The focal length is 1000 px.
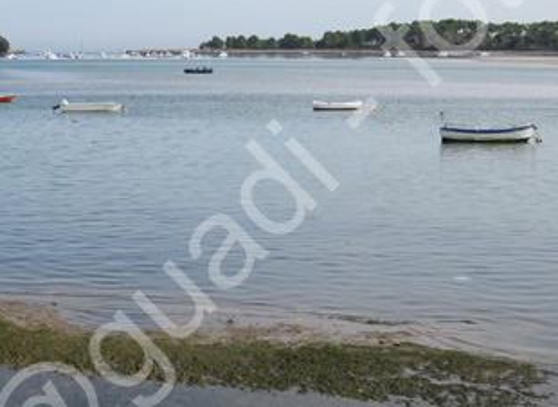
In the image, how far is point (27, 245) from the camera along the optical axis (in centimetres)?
2756

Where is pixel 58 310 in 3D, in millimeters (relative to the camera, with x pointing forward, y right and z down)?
(20350, -4513, 2194)

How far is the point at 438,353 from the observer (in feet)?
56.7

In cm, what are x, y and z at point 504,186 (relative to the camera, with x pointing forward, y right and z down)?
(4220, 947, -70)

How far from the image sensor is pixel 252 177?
147 ft

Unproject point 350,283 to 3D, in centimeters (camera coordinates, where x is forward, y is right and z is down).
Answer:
(2316, 164, 186)

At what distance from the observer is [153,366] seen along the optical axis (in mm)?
16719

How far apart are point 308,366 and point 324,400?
1.35 meters

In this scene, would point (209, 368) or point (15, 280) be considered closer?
point (209, 368)

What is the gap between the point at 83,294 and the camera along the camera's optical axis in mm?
21971

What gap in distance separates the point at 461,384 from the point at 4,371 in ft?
24.5

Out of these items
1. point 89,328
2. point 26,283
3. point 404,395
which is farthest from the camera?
point 26,283

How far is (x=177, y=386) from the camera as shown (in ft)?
52.0

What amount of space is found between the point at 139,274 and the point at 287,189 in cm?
1697

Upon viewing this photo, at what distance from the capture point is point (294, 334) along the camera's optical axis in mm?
18658

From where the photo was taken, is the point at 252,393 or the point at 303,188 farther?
the point at 303,188

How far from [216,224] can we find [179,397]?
16.4m

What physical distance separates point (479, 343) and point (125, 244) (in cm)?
1253

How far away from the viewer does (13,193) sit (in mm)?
38245

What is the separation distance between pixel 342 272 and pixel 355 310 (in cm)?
378

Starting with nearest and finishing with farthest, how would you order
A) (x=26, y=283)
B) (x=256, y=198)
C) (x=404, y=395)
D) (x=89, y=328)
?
(x=404, y=395), (x=89, y=328), (x=26, y=283), (x=256, y=198)

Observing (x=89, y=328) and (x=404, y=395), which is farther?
(x=89, y=328)

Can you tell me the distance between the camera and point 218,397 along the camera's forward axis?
50.5ft
